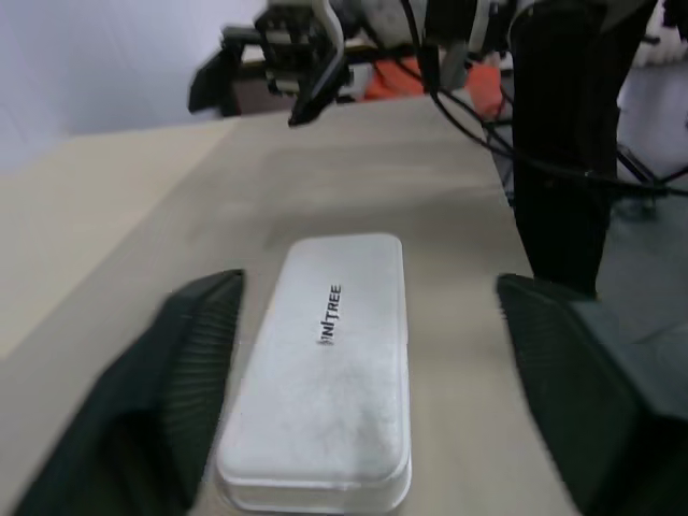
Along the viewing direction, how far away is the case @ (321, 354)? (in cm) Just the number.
23.2
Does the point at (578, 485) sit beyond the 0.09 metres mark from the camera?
no
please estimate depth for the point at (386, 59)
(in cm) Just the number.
33.2
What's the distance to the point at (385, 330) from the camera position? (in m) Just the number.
0.240
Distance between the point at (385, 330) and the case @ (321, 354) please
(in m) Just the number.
0.038
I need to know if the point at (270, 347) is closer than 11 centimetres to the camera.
no
